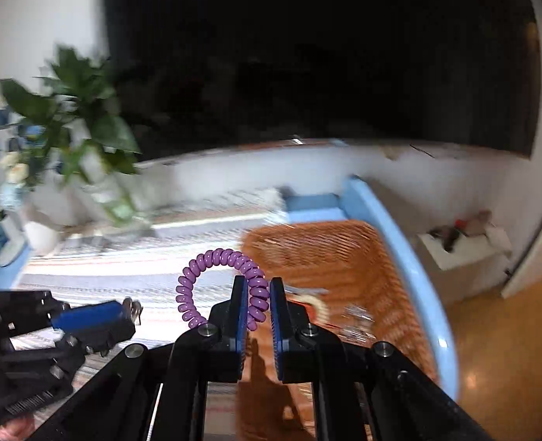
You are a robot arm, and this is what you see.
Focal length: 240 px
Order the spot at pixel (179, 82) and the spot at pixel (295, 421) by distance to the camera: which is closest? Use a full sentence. Of the spot at pixel (295, 421) and the spot at pixel (179, 82), the one nearer the lens is the spot at pixel (295, 421).
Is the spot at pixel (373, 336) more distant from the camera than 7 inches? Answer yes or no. Yes
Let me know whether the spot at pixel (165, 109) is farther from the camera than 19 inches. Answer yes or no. No
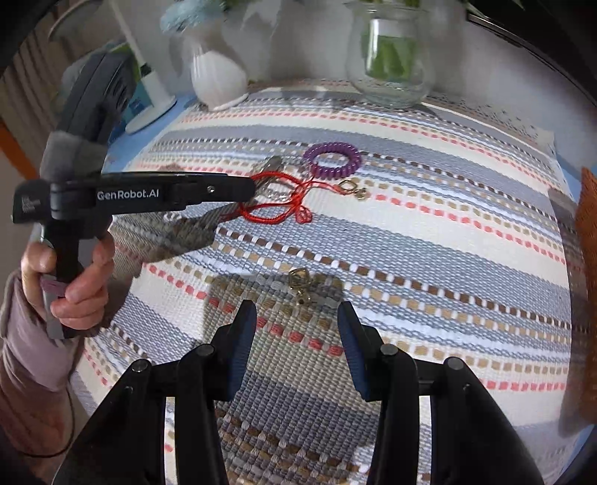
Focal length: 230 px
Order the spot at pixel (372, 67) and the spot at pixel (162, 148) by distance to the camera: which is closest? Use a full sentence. Of the spot at pixel (162, 148) and the spot at pixel (372, 67), the one nearer the lens is the spot at pixel (372, 67).
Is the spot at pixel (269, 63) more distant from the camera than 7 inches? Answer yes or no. Yes
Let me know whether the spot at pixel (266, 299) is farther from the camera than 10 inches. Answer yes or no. No
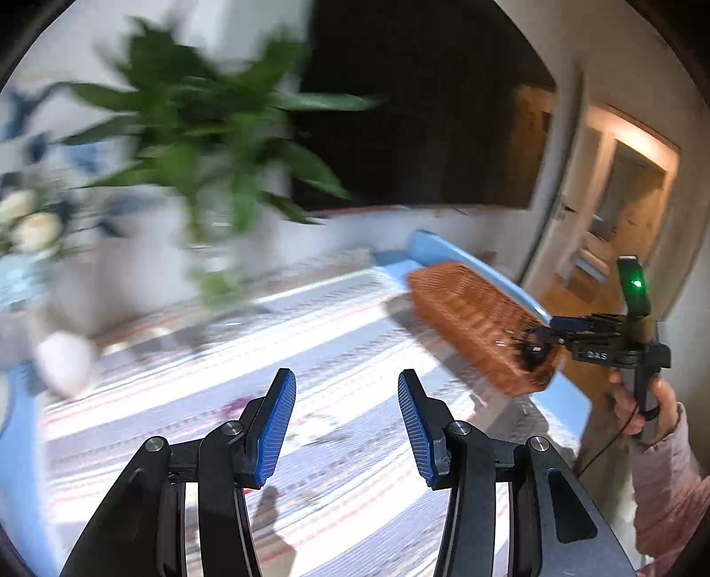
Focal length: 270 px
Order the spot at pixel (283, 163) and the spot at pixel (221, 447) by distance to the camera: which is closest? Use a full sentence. Of the spot at pixel (221, 447) and the spot at pixel (283, 163), the one nearer the lens is the spot at pixel (221, 447).
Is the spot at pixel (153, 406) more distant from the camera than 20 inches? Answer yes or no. No
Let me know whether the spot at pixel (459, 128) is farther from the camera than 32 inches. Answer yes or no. No
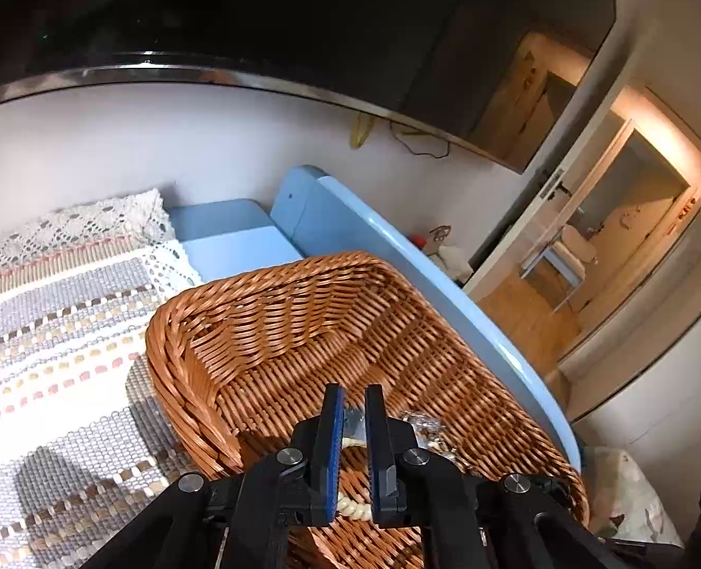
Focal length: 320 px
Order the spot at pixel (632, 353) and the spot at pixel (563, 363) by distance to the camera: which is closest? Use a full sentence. Of the spot at pixel (563, 363) and the spot at pixel (632, 353), the one nearer the lens is the spot at pixel (632, 353).
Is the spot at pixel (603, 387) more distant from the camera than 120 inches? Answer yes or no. No
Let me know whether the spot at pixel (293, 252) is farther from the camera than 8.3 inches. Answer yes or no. Yes
